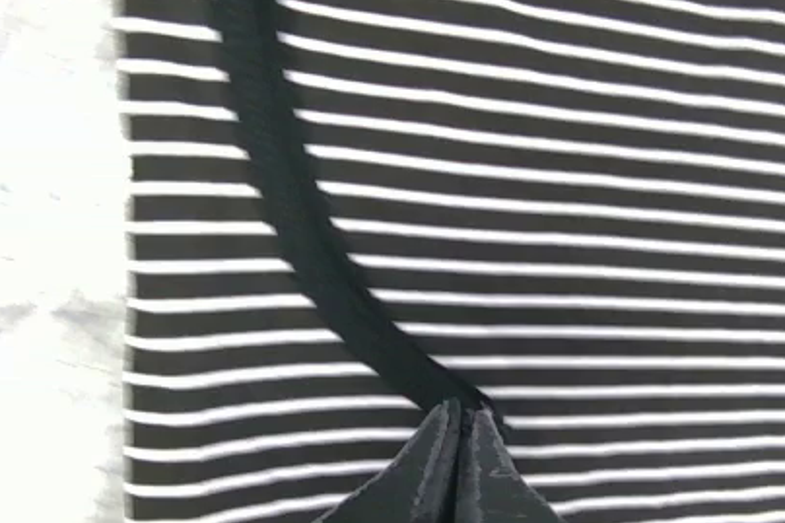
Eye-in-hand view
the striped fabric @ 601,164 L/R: right
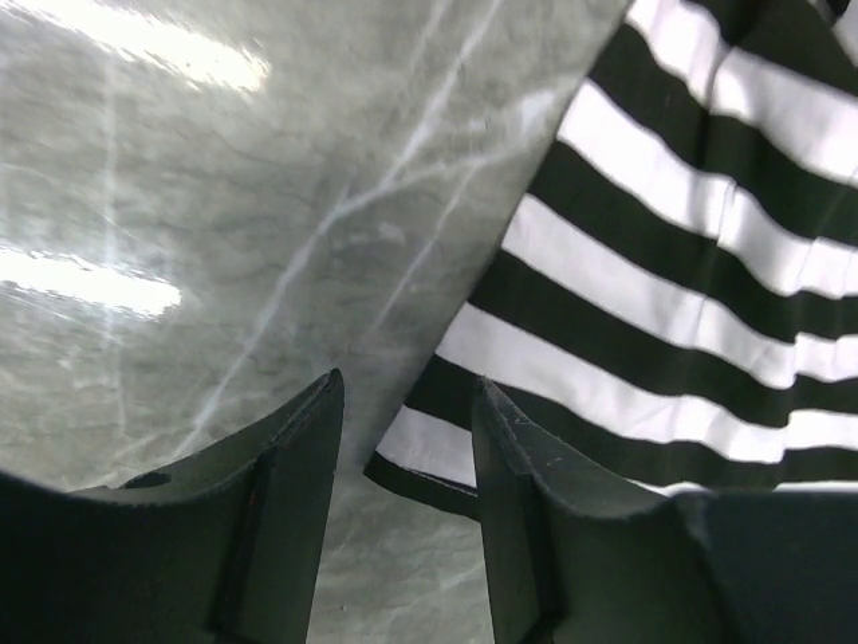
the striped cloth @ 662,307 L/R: right
